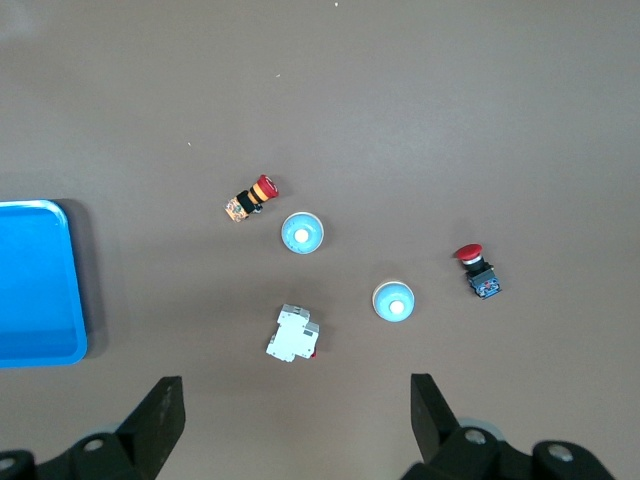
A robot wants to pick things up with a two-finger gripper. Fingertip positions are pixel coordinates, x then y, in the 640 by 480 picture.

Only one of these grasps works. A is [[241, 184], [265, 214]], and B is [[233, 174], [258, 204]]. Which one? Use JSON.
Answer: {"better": "A", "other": "finger_hits_object"}

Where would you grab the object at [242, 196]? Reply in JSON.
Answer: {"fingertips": [[242, 184], [265, 215]]}

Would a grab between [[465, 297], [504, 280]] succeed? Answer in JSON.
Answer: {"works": true}

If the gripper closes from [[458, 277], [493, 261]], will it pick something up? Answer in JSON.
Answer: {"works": true}

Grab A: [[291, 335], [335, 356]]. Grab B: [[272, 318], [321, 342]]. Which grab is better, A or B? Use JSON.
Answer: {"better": "B", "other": "finger_hits_object"}

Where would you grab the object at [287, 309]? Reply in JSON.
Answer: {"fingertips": [[272, 323], [322, 341]]}

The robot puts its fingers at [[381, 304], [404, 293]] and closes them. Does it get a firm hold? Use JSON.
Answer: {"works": false, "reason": "too_narrow"}

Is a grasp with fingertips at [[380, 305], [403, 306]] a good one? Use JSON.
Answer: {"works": false, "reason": "too_narrow"}

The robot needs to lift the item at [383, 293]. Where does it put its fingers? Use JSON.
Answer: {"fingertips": [[368, 309], [416, 287]]}

